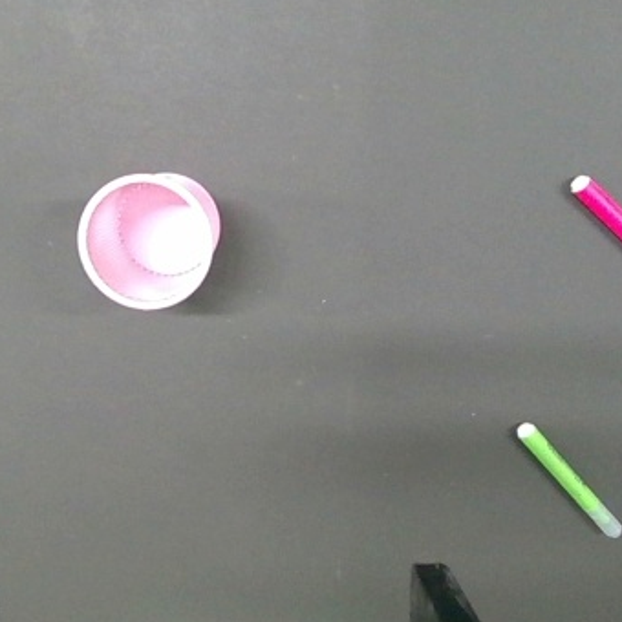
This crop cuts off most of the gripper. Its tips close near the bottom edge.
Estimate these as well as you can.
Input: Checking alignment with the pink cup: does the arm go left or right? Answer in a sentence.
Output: It's left for the pink cup.
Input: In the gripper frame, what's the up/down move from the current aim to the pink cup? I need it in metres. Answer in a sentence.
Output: You need 0.118m up.
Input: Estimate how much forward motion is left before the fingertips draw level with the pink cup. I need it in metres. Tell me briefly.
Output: Close to 0.396m.
